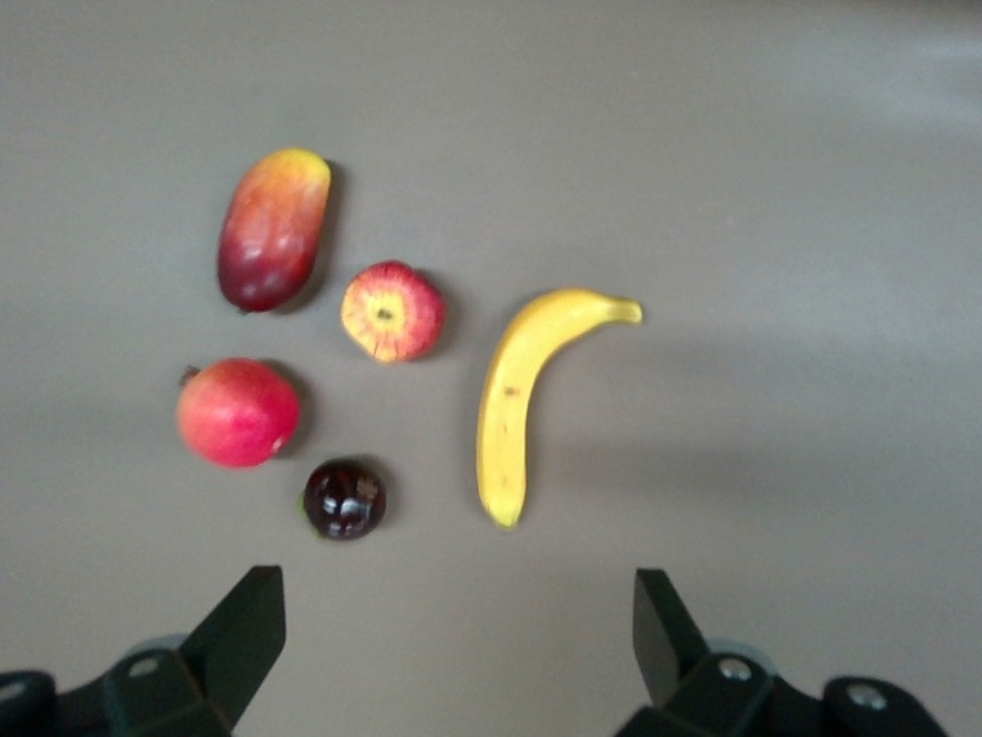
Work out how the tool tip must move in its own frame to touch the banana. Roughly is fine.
The move is 6 cm to the right, 8 cm up and 26 cm forward.
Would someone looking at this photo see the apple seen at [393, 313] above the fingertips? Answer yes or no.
Yes.
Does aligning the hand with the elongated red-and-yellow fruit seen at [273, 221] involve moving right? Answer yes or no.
no
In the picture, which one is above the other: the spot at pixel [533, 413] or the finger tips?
The spot at pixel [533, 413] appears above the finger tips in the picture.
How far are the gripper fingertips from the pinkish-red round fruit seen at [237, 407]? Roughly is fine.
29 cm away.
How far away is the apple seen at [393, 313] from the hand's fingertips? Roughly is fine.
Distance is 26 cm.
